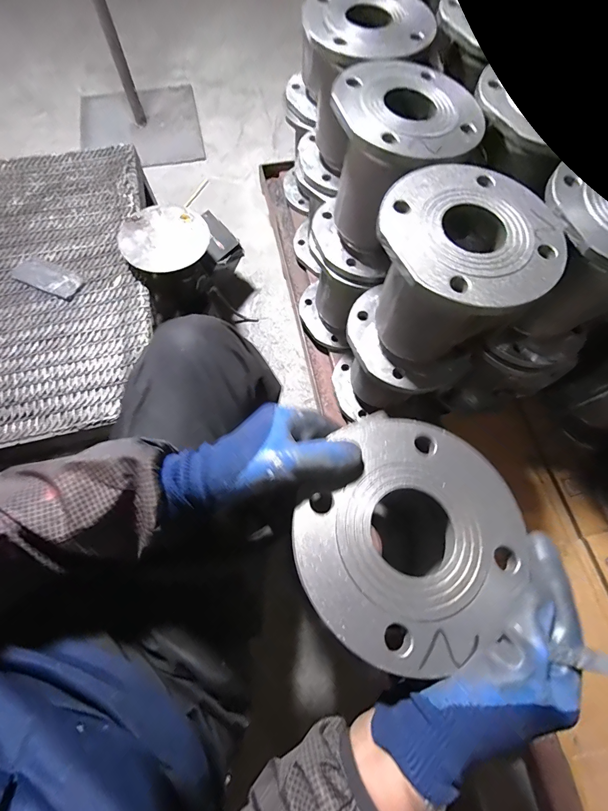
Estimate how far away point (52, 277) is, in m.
0.670
